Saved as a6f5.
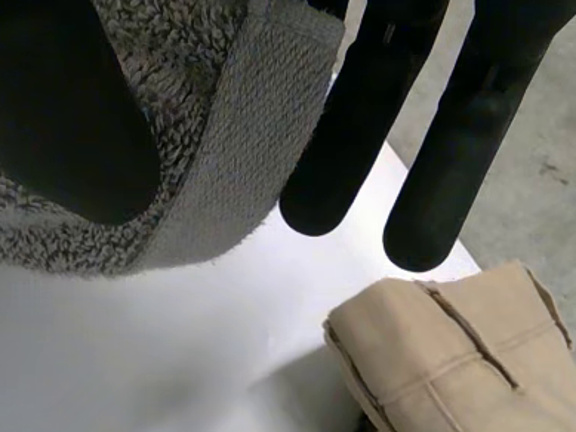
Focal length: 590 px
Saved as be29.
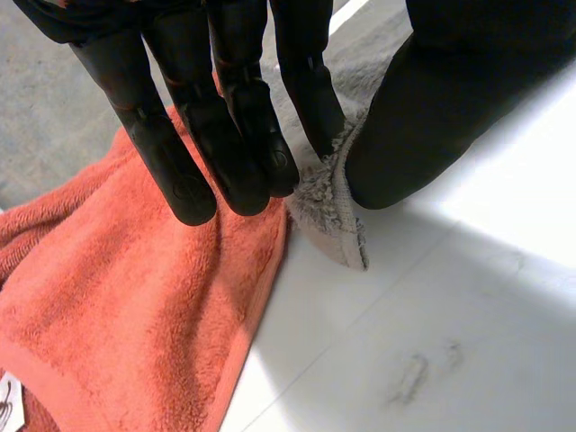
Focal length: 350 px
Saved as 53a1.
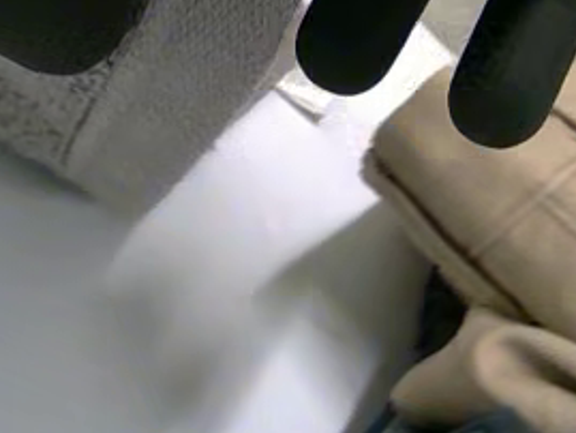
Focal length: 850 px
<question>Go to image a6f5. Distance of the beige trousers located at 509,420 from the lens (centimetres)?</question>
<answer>19.5 cm</answer>
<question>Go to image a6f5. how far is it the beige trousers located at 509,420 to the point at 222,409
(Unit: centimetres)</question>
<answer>11.4 cm</answer>
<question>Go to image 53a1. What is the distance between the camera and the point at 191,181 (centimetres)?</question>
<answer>26.8 cm</answer>
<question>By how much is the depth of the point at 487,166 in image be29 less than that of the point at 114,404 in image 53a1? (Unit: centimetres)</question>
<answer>6.2 cm</answer>
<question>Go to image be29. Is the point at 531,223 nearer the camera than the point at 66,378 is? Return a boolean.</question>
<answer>true</answer>
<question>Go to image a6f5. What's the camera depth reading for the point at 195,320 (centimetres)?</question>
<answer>26.2 cm</answer>
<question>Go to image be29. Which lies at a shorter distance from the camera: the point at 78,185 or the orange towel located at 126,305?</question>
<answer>the orange towel located at 126,305</answer>
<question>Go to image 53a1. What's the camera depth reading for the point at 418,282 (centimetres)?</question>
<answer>32.6 cm</answer>
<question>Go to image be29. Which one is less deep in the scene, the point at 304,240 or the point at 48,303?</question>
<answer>the point at 304,240</answer>
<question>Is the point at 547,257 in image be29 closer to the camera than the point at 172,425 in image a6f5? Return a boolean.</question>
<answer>true</answer>
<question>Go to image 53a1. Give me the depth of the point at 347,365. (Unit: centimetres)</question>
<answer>26.4 cm</answer>
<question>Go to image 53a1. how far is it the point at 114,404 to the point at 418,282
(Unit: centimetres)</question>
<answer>15.9 cm</answer>
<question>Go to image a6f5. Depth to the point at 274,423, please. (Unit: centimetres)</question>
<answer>26.2 cm</answer>
